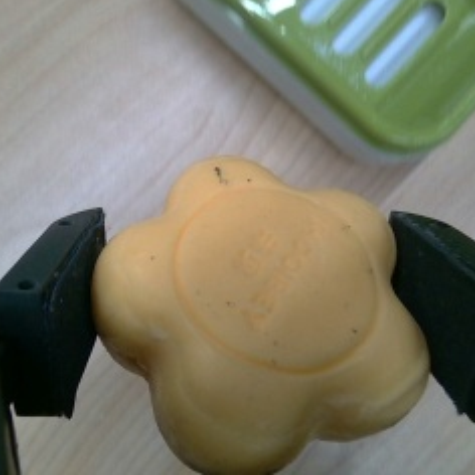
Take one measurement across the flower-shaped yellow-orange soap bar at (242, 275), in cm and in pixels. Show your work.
Real size ≈ 5.1 cm
Opposite edges: (198, 164), (308, 441)
Apparent size = √((308 - 198)² + (441 - 164)²) = 298 px
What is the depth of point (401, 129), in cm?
14.2
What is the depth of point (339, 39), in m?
0.16
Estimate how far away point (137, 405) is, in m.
0.17
